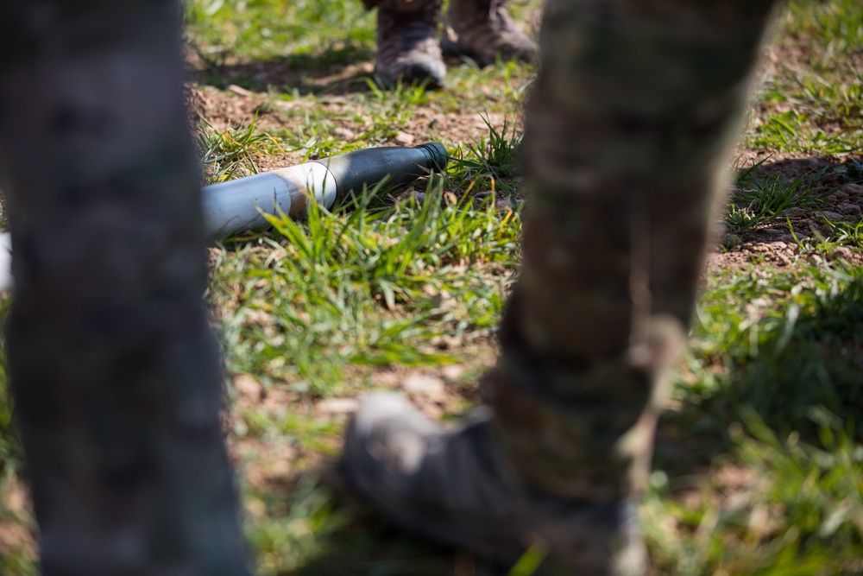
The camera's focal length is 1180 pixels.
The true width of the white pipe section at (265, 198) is 9 cm.
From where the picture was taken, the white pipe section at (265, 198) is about 220 cm away.
